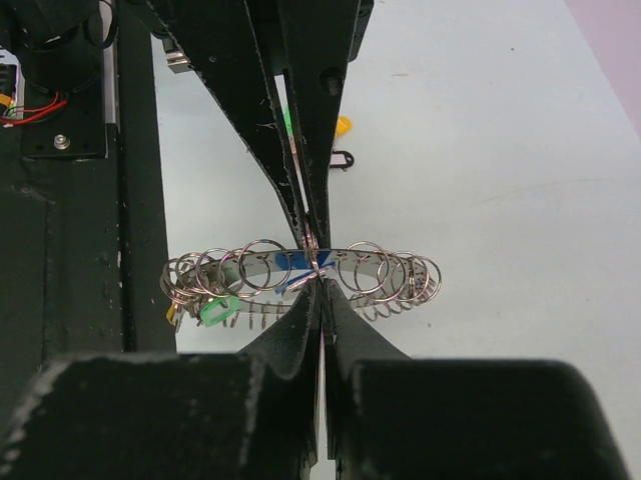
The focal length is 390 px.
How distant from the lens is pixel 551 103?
582 millimetres

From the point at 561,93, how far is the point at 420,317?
0.449m

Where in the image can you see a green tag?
[212, 311]

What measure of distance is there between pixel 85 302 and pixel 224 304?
0.666ft

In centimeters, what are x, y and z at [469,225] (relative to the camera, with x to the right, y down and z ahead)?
(17.1, -2.0, 46.5)

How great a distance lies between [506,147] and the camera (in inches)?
20.77

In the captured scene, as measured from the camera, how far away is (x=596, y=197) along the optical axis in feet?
1.735

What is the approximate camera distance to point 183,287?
20.3cm

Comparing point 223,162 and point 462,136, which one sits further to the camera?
point 462,136

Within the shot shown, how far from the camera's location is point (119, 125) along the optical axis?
416mm

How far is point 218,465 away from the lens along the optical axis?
1.15 inches

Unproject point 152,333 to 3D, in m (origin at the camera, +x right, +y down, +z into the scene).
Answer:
(-0.154, 0.081, 0.347)

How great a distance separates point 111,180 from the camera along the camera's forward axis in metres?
0.383

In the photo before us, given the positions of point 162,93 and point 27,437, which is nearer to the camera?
point 27,437

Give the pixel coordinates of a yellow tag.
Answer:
[343,124]

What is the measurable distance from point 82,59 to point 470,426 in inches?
18.31

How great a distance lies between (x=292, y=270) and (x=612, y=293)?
463mm

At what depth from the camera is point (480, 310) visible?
42.4 cm

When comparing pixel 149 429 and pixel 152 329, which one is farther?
pixel 152 329
